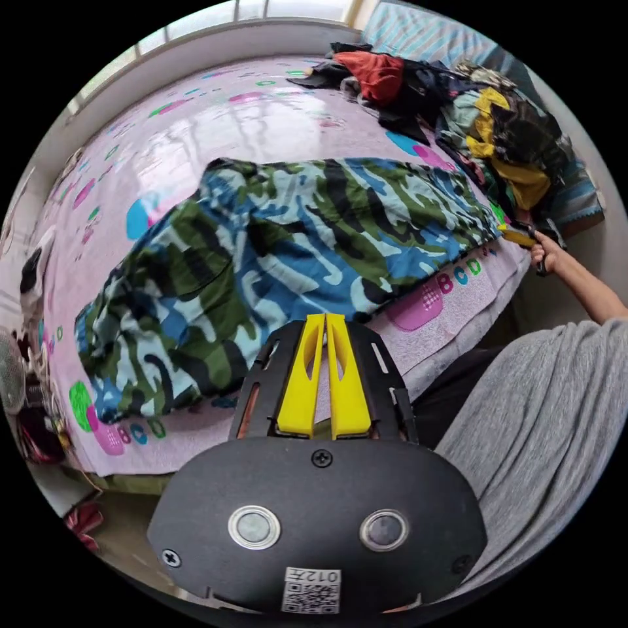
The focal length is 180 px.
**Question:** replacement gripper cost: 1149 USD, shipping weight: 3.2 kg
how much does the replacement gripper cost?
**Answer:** 1149 USD

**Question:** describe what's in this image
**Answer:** A black gripper with yellow fingers faces a camouflage garment spread on a pink patterned bed sheet, with a heap of clothes at the back right and a person in a grey top holding another tool on the right.

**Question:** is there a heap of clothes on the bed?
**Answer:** Yes, there's a pile of mixed clothes at the far right of the bed.

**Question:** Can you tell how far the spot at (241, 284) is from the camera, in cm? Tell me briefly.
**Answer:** Approximately 25.8 centimeters.

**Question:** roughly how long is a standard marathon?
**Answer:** About 42.2 km

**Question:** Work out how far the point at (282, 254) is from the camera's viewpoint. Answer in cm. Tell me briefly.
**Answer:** Around 26.6 centimeters.

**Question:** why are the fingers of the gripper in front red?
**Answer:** They aren't red, the gripper's fingers are yellow.

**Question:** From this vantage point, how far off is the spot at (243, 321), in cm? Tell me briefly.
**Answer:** Estimated at 25.8 centimeters.

